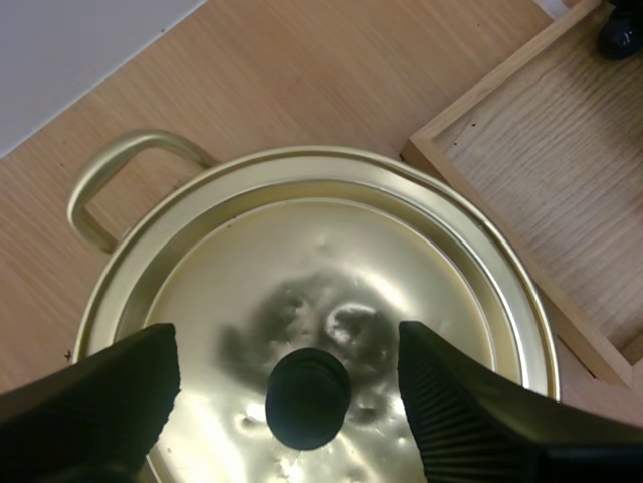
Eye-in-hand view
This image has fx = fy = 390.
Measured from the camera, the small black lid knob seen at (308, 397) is 0.11 metres away.
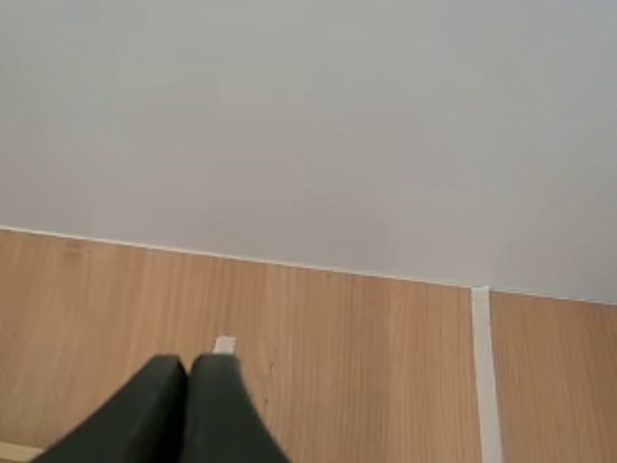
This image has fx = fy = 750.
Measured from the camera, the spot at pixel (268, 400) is 0.45 metres away.
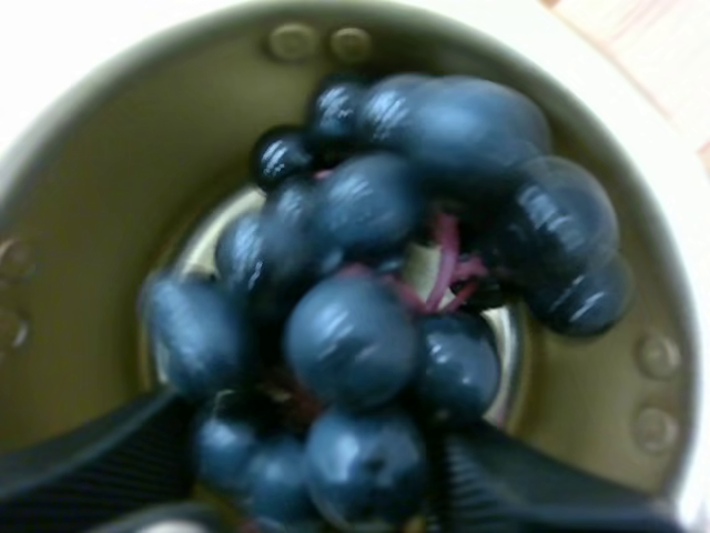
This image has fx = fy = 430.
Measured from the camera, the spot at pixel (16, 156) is 0.09 metres away.
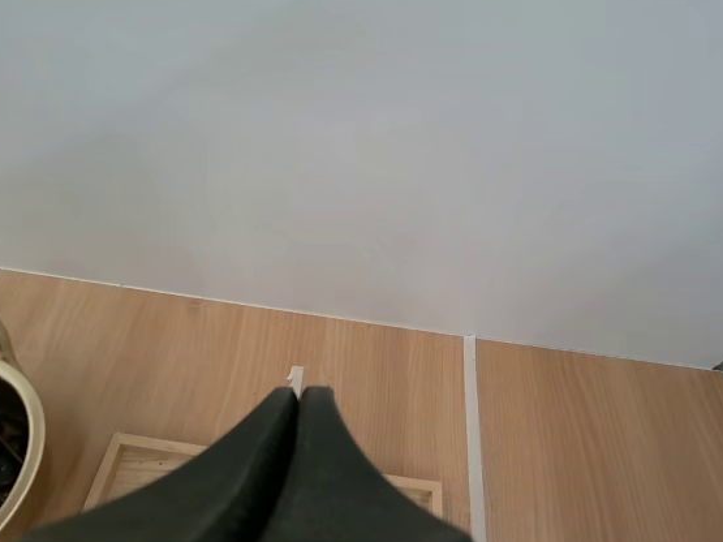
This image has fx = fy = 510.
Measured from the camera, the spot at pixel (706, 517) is 0.42 metres away.
